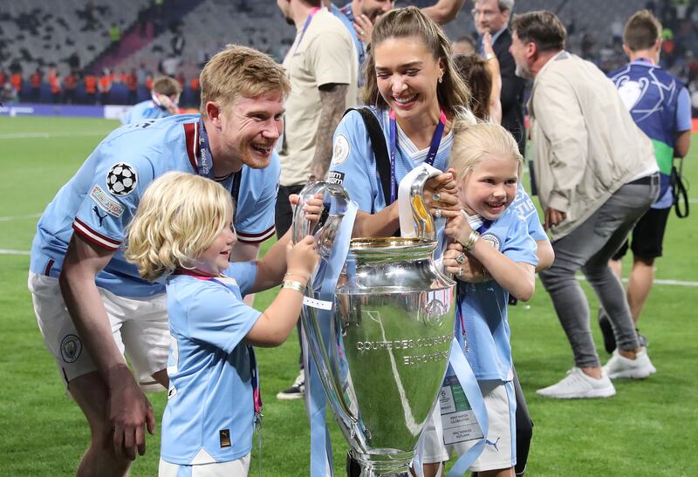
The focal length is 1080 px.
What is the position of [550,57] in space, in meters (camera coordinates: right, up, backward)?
(1.08, 0.97, -5.77)

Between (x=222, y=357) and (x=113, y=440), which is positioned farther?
(x=113, y=440)

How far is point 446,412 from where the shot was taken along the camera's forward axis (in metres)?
2.93

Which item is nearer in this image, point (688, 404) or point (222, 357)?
point (222, 357)

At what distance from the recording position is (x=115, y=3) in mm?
45281

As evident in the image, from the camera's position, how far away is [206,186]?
2.70 m

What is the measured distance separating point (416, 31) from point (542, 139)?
2748 mm

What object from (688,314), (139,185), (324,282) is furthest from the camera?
(688,314)

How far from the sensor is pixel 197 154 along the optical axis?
3.25 metres

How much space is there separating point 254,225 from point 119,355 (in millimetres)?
640

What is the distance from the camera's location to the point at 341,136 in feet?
10.3

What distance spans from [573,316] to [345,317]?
130 inches

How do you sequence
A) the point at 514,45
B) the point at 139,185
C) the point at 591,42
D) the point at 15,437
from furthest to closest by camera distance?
1. the point at 591,42
2. the point at 514,45
3. the point at 15,437
4. the point at 139,185

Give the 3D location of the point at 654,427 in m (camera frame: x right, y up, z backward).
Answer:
(1.46, -0.90, -5.13)

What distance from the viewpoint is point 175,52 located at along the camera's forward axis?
41531mm

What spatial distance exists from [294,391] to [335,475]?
48.9 inches

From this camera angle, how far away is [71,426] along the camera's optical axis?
509 cm

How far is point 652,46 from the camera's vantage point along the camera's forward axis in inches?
268

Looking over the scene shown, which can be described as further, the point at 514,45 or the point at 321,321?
the point at 514,45

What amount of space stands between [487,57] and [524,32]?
479mm

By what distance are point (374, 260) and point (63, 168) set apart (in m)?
16.0

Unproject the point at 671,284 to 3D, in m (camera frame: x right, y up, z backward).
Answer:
(2.63, -0.38, -8.78)

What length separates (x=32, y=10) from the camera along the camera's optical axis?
45.7 meters
